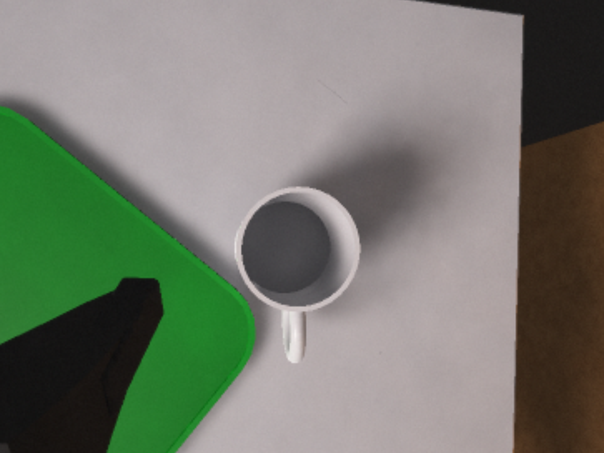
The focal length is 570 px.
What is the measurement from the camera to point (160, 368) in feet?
1.329

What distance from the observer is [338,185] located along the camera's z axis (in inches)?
16.78

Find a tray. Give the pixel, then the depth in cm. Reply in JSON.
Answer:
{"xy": [0, 268], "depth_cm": 39.4}

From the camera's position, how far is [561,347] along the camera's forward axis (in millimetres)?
919

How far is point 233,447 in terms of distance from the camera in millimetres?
413

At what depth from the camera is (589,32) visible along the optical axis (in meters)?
1.442

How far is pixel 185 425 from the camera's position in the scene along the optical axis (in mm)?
406

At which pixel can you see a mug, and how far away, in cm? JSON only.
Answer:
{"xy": [297, 255], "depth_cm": 41.7}

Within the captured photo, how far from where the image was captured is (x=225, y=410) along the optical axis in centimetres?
41.3

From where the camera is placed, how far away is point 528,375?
102.1 centimetres
